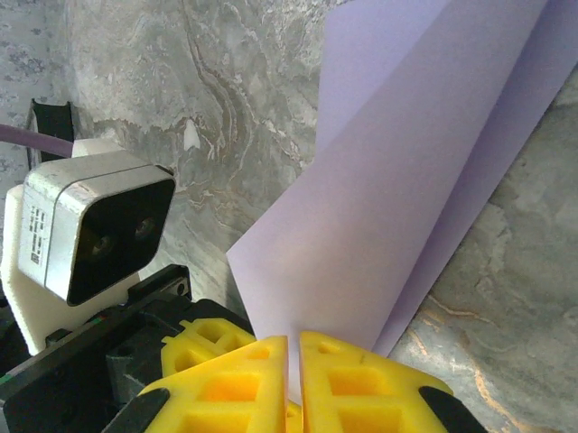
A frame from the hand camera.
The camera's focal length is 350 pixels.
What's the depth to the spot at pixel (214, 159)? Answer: 18.7 cm
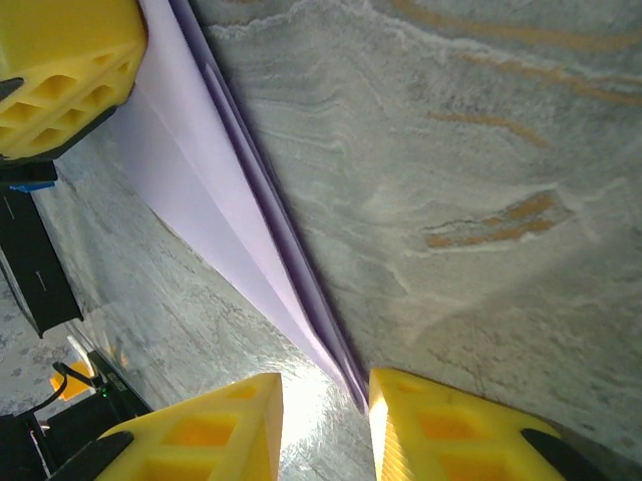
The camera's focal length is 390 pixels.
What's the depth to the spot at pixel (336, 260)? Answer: 9.3 cm
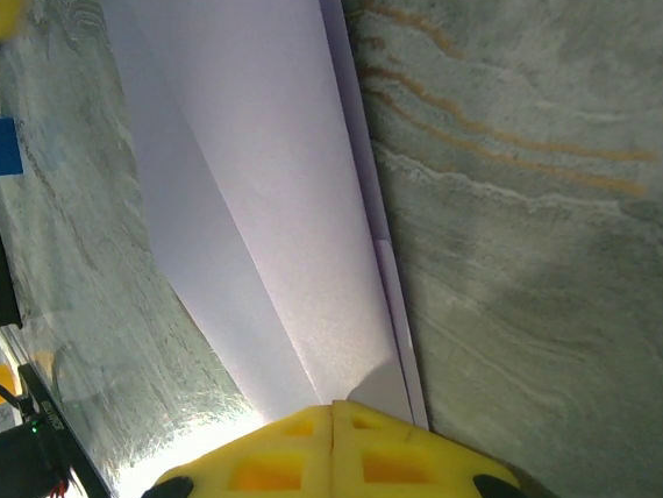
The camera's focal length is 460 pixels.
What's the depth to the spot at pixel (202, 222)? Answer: 12.1 cm
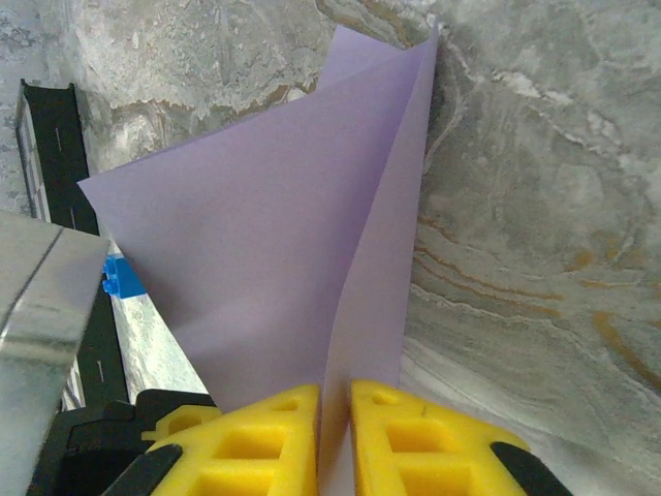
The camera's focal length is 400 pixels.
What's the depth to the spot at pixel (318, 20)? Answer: 12.4 cm
